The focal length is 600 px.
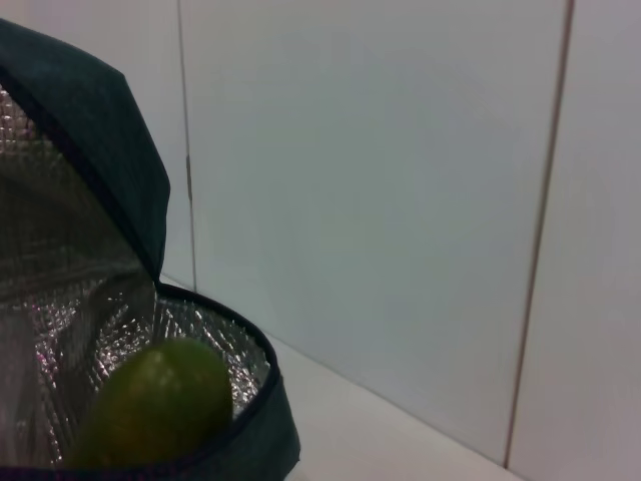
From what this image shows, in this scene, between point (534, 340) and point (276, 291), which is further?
point (276, 291)

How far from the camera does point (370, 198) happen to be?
0.403m

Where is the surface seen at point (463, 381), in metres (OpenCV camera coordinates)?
(0.088, 0.089, 0.393)

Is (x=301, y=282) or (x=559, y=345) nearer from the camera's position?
(x=559, y=345)

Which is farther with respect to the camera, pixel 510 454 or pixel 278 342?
pixel 278 342

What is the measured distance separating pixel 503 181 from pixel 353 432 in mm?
201

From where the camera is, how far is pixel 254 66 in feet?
1.464

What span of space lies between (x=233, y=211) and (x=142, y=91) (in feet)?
0.500

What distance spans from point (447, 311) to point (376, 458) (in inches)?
4.19

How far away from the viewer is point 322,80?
15.90 inches

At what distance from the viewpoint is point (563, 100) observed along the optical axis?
0.298 m

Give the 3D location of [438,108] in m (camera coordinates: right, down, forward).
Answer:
(0.063, -0.077, 0.348)

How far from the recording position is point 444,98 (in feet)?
1.128

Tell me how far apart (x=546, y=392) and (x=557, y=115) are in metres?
0.157

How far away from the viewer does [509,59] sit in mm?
312

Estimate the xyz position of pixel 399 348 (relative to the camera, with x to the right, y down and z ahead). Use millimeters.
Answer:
(50, 74, 424)

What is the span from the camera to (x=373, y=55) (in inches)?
14.55

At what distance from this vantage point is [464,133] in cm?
34.1

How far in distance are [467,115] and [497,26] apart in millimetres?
48

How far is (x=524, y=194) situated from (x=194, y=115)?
0.982ft

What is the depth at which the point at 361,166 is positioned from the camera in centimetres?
40.0
